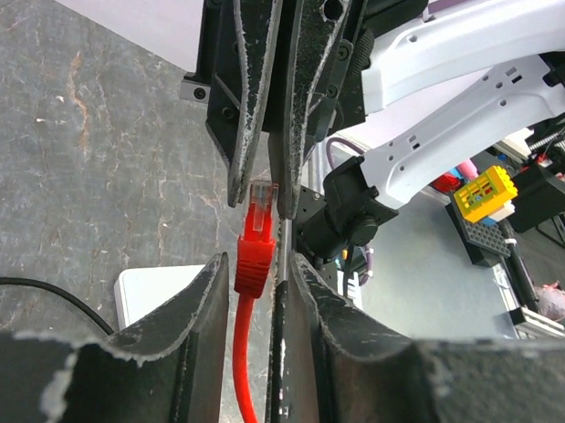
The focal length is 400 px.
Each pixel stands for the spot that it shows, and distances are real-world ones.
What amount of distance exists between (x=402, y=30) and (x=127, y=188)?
1.090 ft

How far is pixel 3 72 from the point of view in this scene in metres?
0.444

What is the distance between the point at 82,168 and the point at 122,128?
88 millimetres

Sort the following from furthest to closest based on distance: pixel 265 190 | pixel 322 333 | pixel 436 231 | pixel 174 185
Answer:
pixel 436 231 > pixel 174 185 > pixel 265 190 > pixel 322 333

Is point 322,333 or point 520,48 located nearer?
point 322,333

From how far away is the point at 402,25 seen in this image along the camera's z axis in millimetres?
286

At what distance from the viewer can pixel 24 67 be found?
0.465m

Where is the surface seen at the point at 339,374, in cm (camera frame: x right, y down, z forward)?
(0.6, 1.8, 4.5)

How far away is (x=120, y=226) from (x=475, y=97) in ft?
1.265

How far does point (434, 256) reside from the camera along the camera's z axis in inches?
29.04

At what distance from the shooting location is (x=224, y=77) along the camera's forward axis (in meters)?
0.174

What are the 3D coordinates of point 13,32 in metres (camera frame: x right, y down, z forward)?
(-0.344, -0.229, 0.485)

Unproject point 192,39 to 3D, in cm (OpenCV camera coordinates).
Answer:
(-14.9, -28.2, 64.0)

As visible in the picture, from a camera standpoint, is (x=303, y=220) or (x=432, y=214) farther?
(x=432, y=214)

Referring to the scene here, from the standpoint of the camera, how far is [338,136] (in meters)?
0.785

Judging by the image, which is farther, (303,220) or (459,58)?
(303,220)

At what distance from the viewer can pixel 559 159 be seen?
3.504 m

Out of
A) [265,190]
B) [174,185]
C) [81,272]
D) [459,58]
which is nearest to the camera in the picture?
[265,190]

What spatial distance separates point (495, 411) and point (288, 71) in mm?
132

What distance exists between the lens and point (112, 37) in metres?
0.584

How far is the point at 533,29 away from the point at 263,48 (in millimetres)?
256

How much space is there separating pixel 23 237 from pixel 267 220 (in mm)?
325

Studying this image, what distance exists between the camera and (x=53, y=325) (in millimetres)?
335
